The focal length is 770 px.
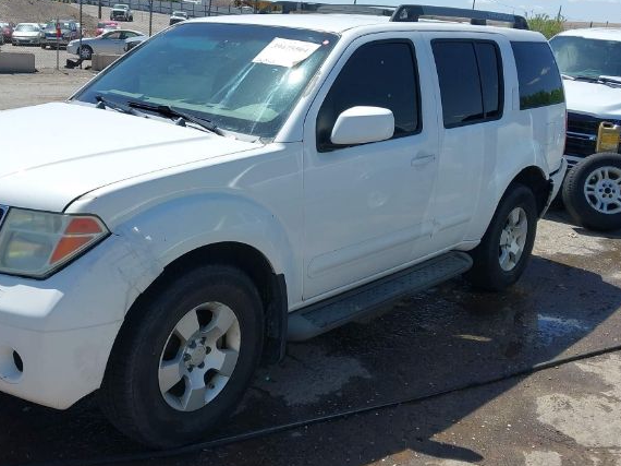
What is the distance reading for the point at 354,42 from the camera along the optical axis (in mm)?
4192

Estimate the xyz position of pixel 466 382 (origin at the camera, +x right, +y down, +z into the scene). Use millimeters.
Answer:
(908, 869, 4504)

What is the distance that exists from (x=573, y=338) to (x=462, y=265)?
0.95 m

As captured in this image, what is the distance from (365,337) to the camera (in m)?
5.03

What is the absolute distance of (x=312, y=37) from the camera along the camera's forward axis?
4197 millimetres

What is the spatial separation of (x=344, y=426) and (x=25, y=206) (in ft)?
6.34

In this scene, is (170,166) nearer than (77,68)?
Yes

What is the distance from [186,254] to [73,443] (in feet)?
3.49

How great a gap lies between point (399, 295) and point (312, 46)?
152 cm

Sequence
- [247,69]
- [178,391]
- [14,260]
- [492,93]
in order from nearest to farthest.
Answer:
[14,260], [178,391], [247,69], [492,93]

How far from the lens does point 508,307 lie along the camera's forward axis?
5.84 meters

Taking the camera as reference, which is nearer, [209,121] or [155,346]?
[155,346]

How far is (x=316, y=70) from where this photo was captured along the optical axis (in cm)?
399

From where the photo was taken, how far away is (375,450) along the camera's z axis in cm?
371

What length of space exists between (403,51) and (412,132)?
49 centimetres

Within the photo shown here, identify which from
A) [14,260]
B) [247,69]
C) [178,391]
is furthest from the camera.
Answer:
[247,69]

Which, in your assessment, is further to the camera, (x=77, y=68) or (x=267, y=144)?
(x=77, y=68)

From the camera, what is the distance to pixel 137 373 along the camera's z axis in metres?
3.14

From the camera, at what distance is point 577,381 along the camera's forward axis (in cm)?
469

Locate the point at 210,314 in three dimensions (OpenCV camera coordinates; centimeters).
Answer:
(-46, 38, 353)

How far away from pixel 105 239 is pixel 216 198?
577 millimetres

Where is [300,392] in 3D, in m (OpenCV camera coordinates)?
(-0.06, 0.87, 4.21)

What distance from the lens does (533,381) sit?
4.64m
